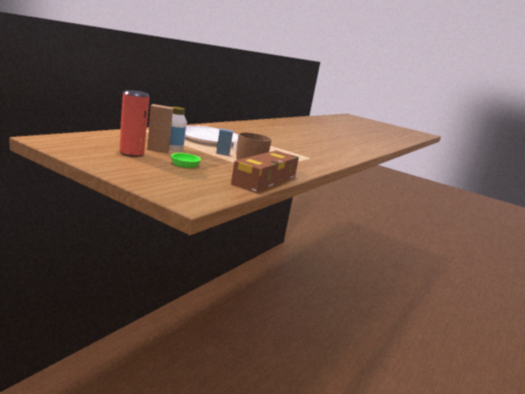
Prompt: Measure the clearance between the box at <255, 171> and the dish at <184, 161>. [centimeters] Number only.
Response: 10.5

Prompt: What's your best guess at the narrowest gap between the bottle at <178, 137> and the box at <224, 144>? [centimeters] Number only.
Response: 7.9

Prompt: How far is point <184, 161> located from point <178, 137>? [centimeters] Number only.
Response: 13.4

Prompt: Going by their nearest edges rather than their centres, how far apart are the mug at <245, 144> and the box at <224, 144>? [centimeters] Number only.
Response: 2.4

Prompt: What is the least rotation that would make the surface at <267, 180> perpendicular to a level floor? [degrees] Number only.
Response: 0

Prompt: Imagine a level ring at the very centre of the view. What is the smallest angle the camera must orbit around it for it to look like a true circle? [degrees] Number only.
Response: 71

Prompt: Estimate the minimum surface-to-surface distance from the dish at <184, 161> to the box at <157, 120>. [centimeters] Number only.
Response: 5.5

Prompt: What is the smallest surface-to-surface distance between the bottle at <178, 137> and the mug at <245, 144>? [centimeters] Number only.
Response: 12.6

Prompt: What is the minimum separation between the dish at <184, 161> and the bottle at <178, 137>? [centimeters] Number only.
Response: 7.0

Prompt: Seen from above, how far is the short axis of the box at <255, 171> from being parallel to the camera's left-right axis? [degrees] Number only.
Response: 26

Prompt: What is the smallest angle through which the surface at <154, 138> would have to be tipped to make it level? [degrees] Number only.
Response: 90

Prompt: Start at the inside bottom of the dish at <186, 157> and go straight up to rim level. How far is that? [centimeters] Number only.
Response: 1.2

